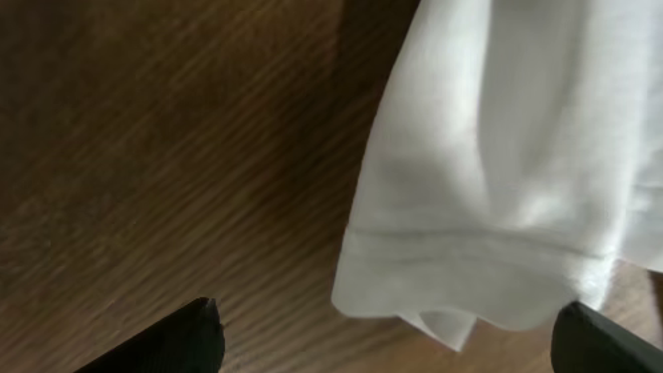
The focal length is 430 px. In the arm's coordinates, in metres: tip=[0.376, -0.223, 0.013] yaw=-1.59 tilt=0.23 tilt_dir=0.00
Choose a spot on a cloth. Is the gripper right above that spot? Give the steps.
Cloth: pixel (573, 131)
Going straight down, the gripper lands at: (386, 310)
Offset right in the image ≈ 0.034 m
Offset up in the image ≈ 0.044 m
Image right, in the arm's axes = (cos(yaw), sin(yaw)) = (cos(-1.59), sin(-1.59)) = (-0.019, -1.000)
Image up, in the arm's axes = (-sin(yaw), cos(yaw)) = (1.000, -0.019)
Move = offset right × image right + offset up × image up = 0.034 × (-0.019, -1.000) + 0.044 × (1.000, -0.019) = (0.043, -0.035) m
New position = tip + move = (0.376, -0.223) + (0.043, -0.035) = (0.419, -0.258) m
Distance to move = √(0.043² + (-0.035)²) = 0.055 m
Lined up (within 0.02 m)? 0.055 ≥ 0.02, so no
